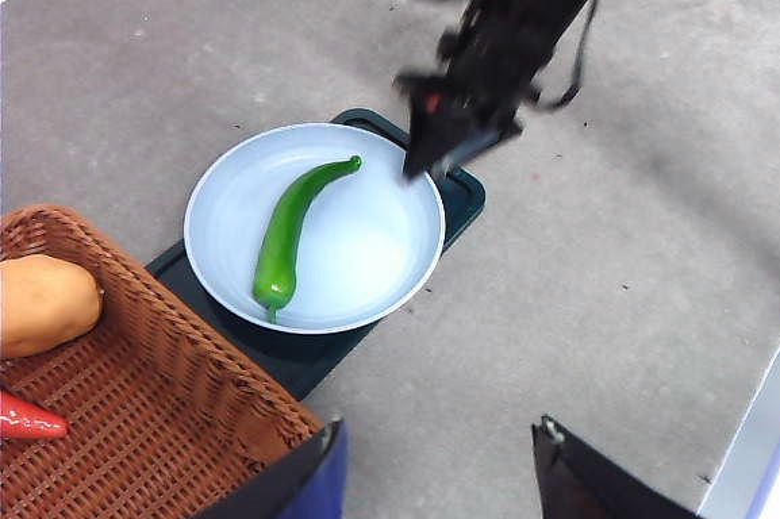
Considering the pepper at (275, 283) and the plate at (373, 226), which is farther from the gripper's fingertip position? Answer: The plate.
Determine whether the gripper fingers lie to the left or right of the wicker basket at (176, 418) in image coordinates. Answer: Right.
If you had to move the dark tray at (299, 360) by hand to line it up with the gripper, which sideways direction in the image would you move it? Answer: Right.
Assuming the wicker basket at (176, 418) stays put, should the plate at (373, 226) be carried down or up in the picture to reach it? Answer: Down.
